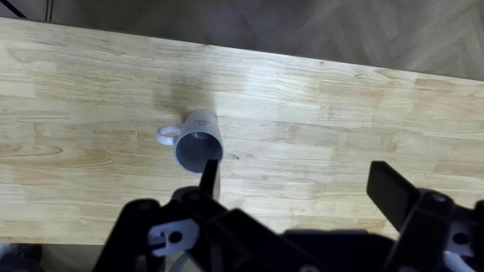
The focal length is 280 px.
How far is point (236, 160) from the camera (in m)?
0.635
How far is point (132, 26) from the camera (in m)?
1.183
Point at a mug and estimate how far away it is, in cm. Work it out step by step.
Position in the image: (203, 119)
Opposite edges: (174, 154), (220, 130)
Span in the image = sqrt((220 - 174)^2 + (154 - 130)^2) = 52 px
Physical span: about 8.8 cm
Depth = focal length * physical span / span in the image = 280 * 8.8 / 52 = 47.4 cm
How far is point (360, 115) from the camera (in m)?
0.615
